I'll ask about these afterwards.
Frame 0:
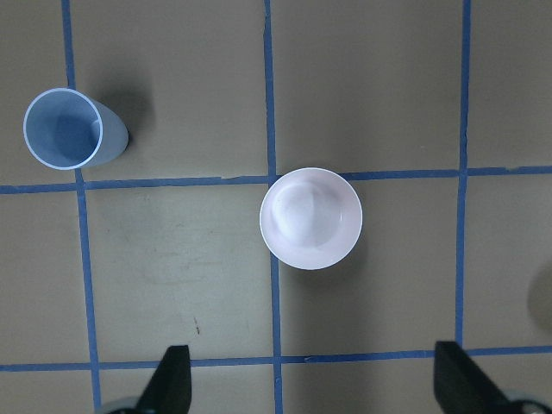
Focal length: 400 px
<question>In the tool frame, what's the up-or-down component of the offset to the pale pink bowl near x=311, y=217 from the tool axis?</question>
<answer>0.9 cm up</answer>
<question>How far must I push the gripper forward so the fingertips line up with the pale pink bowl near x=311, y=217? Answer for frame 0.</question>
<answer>34.7 cm</answer>
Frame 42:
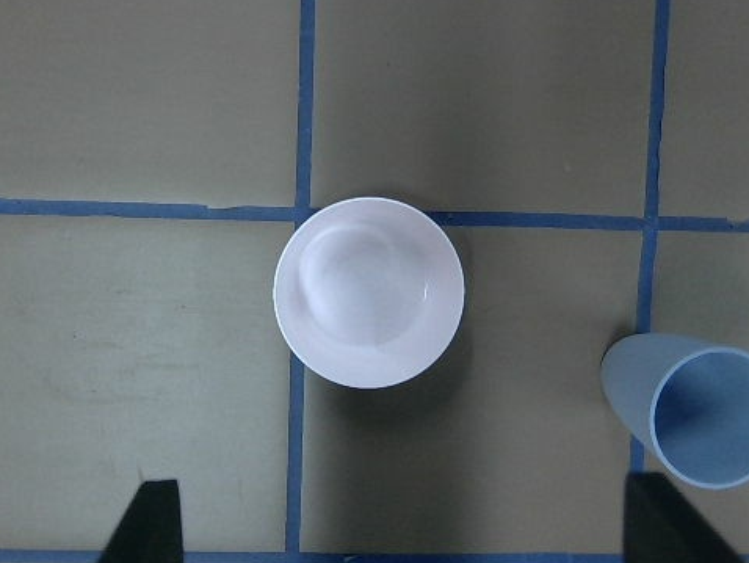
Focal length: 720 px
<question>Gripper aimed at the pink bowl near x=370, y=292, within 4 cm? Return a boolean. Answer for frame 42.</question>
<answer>True</answer>
